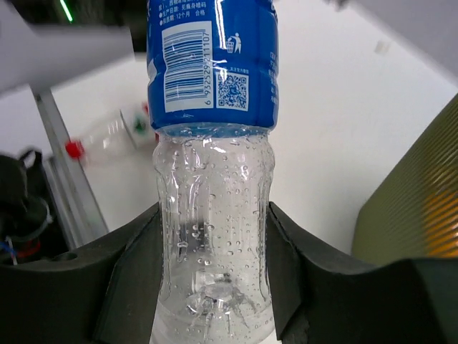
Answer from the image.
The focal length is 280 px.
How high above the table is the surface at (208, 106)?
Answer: 336 mm
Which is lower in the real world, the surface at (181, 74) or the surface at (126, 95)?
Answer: the surface at (126, 95)
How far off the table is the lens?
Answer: 420 mm
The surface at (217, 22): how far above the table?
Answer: 353 mm
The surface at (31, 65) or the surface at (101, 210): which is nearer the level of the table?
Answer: the surface at (101, 210)
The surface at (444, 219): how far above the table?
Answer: 229 mm
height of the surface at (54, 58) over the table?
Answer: 46 mm
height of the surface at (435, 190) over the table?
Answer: 224 mm
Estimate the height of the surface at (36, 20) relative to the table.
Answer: 308 mm
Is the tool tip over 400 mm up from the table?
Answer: no
